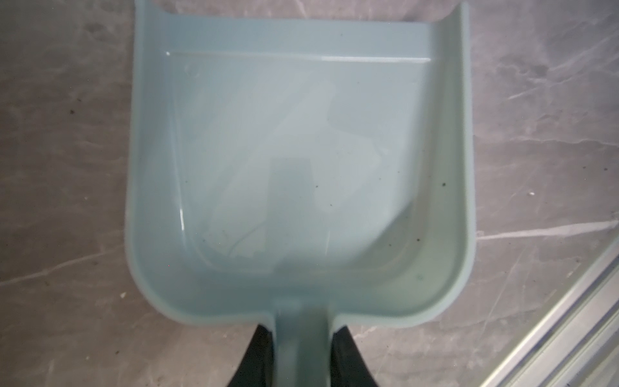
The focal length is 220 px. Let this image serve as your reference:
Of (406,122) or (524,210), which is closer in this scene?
(406,122)

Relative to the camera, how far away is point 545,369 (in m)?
0.16

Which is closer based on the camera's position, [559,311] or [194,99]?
[194,99]

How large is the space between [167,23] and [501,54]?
0.17m

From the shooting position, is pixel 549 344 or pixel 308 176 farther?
pixel 549 344

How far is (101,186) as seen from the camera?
0.325 feet

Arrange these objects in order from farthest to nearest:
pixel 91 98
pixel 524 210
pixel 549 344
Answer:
pixel 549 344 > pixel 524 210 > pixel 91 98

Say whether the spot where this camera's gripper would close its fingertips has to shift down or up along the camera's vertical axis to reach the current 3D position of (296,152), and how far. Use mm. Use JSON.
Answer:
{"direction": "up", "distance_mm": 66}

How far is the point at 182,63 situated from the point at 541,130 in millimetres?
194

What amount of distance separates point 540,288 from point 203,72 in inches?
9.16

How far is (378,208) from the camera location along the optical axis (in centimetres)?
10.1

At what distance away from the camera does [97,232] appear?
10.2cm

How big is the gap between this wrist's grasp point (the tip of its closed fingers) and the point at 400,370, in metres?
0.09

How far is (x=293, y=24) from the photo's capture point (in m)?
0.10

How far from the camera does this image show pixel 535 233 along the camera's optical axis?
0.14 meters

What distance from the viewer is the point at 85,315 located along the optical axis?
10.6cm

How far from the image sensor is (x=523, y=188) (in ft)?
0.42

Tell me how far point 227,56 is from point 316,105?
43 millimetres

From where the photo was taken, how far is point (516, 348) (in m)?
0.15

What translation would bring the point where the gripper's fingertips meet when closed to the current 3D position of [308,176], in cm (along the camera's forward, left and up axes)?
(0.5, -0.3, 5.6)

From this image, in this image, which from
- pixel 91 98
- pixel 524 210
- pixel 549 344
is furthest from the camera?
pixel 549 344

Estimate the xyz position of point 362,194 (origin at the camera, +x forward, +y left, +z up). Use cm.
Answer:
(10.0, -2.8, -0.2)

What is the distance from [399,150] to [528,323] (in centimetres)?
15.4

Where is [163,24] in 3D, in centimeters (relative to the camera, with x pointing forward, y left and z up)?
(9.2, 5.9, 6.6)

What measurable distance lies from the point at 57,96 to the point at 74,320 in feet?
0.32

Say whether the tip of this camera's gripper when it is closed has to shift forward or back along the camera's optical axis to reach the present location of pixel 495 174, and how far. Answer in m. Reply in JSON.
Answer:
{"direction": "forward", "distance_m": 0.032}

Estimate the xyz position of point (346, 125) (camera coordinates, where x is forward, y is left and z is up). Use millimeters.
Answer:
(100, -20, 27)
